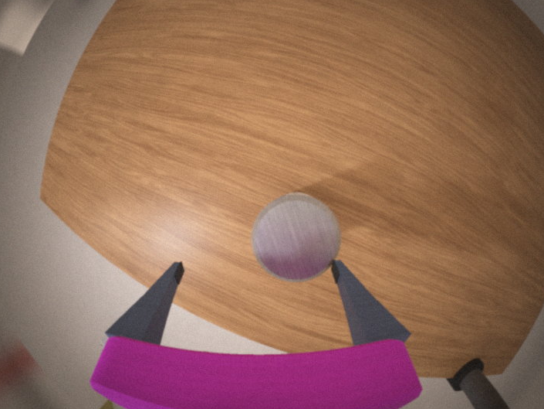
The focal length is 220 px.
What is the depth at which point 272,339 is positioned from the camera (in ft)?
0.96

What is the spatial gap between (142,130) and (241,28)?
0.22 m

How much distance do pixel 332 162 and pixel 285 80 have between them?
126 millimetres

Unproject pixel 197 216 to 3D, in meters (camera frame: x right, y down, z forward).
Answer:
(-0.101, 0.017, 0.290)

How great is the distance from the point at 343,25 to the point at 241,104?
0.670 ft

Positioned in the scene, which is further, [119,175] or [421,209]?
[119,175]

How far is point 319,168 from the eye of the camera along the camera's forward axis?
268 millimetres

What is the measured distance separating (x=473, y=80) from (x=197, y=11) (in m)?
0.49

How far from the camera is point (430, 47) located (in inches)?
9.13

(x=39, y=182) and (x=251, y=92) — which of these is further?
(x=39, y=182)

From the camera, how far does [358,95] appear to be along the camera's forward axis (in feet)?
0.84

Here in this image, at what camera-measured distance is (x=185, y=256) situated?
0.30 m

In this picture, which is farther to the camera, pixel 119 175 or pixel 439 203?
pixel 119 175

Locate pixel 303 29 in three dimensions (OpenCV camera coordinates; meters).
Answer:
(0.046, -0.256, 0.255)

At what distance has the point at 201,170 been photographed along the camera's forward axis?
28.5 cm

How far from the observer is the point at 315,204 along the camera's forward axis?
0.498 feet

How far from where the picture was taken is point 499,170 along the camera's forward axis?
0.23 m

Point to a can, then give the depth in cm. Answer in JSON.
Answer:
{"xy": [295, 237], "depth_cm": 15.4}
